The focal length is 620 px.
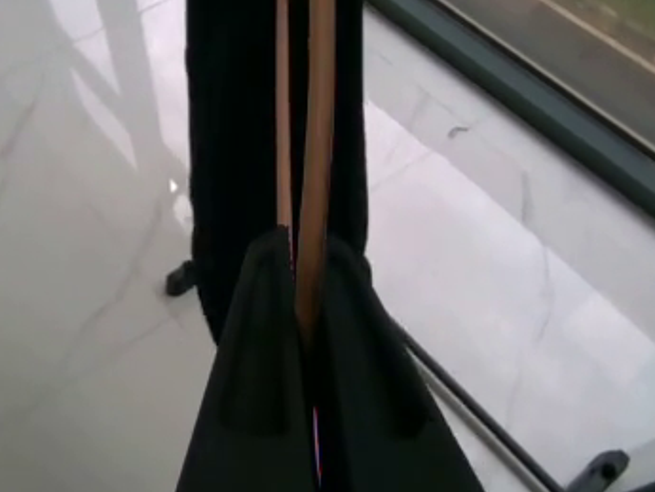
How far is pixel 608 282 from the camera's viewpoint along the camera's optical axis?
4.173ft

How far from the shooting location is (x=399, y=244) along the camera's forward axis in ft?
4.144

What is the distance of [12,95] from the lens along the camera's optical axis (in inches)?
55.11

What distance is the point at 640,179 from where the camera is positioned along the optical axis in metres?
1.353

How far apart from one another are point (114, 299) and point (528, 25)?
3.536 feet

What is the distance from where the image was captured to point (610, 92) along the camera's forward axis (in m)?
1.382

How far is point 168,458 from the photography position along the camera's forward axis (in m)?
1.000

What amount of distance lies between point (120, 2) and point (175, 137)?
1.746 feet

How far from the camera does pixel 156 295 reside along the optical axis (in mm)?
1166

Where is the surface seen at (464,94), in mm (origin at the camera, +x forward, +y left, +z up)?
(1515, -314, 357)

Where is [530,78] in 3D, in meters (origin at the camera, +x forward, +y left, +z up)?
(1.476, -0.453, 0.378)

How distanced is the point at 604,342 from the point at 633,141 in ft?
1.517

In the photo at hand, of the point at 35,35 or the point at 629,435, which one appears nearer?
the point at 629,435

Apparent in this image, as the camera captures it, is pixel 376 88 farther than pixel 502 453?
Yes

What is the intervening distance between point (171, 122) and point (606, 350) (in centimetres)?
102.2

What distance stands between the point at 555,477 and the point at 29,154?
1222 mm

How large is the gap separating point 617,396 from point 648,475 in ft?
0.448

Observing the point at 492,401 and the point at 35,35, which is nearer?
the point at 492,401

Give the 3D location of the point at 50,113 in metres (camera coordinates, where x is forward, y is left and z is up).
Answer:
(1.385, 0.655, 0.316)

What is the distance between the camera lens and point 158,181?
4.308 feet

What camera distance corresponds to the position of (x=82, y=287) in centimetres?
115.5
